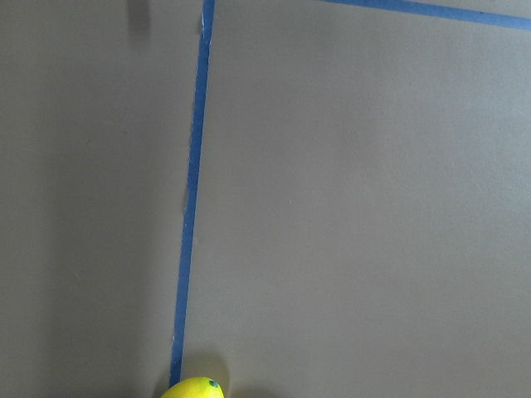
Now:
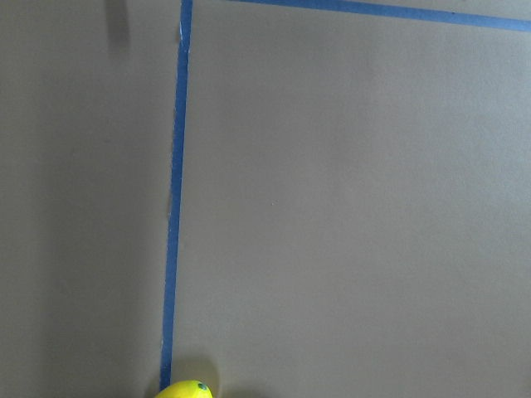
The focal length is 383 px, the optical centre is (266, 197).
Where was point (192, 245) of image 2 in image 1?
[207, 241]
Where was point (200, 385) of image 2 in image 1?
[211, 383]
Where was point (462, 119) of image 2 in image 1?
[486, 122]
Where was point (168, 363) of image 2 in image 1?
[178, 359]
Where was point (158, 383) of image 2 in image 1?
[167, 379]
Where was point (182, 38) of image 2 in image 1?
[203, 29]
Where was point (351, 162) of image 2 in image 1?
[371, 161]
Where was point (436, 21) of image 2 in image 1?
[463, 20]
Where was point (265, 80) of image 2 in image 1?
[287, 75]
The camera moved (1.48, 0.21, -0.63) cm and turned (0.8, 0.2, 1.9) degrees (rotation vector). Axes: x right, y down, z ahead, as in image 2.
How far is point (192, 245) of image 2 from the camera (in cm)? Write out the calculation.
In image 1: (207, 241)
Lens distortion: small
With the camera's turn undone = (207, 241) rotated by (-0.8, -0.2, -1.9) degrees = (207, 248)
Disparity in x = 207 - 192 = 15 px
Pixels from centre = 207 - 266 = -59 px
Depth = (focal length × move right - pixels from centre × move ahead) / disparity = (383 × 1.48 - (-59) × (-0.63)) / 15 = (566.84 - 37.17) / 15 = 529.67 / 15 = 35.3 cm
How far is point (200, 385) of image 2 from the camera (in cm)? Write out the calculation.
In image 1: (211, 383)
Lens distortion: small
With the camera's turn undone = (211, 383) rotated by (-0.8, -0.2, -1.9) degrees = (216, 392)
Disparity in x = 216 - 200 = 16 px
Pixels from centre = 216 - 266 = -50 px
Depth = (focal length × move right - pixels from centre × move ahead) / disparity = (383 × 1.48 - (-50) × (-0.63)) / 16 = (566.84 - 31.5) / 16 = 535.34 / 16 = 33.5 cm
